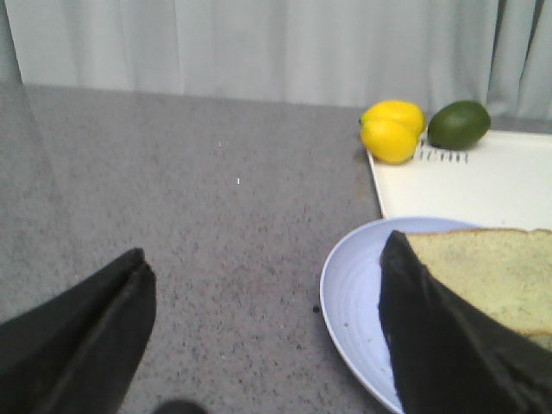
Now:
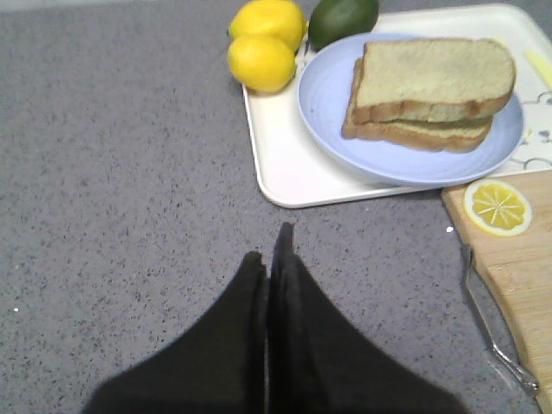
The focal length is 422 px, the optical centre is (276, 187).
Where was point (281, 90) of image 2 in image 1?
[402, 163]
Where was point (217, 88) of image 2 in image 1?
[345, 156]
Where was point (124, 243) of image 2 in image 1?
[263, 235]
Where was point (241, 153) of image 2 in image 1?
[365, 197]
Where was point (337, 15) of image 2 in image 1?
[456, 119]
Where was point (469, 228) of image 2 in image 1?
out of view
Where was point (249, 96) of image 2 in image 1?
[374, 162]
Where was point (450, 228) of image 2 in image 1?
out of view
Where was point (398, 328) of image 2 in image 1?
hidden
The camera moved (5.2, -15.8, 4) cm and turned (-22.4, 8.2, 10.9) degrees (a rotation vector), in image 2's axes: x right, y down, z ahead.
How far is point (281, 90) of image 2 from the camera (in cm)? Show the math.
In image 1: (402, 163)
Lens distortion: small
Without the rotation = (402, 163) rotated by (22.4, -8.2, -10.9) degrees = (325, -32)
Shift in y = -32 − 90 = -122 px
Pixels from centre = -32 − 187 = -219 px
Depth = (focal length × move down − pixels from centre × move ahead) / shift = (422 × (-15.8) − (-219) × 4) / (-122) = (-6667.6 − (-876)) / (-122) = -5791.6 / (-122) = 47.5 cm
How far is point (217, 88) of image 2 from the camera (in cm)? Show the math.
In image 1: (345, 156)
Lens distortion: small
Without the rotation = (345, 156) rotated by (22.4, -8.2, -10.9) degrees = (263, -30)
Shift in y = -30 − 88 = -118 px
Pixels from centre = -30 − 187 = -217 px
Depth = (focal length × move down − pixels from centre × move ahead) / shift = (422 × (-15.8) − (-217) × 4) / (-118) = (-6667.6 − (-868)) / (-118) = -5799.6 / (-118) = 49.1 cm
